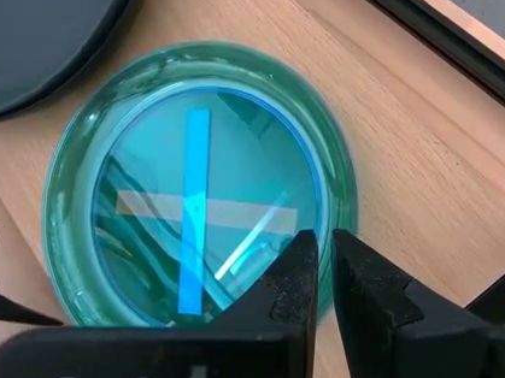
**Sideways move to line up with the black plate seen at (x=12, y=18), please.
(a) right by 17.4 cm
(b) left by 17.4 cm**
(b) left by 17.4 cm

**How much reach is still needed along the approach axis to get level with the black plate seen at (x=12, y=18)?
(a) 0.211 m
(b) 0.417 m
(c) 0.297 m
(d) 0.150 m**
(d) 0.150 m

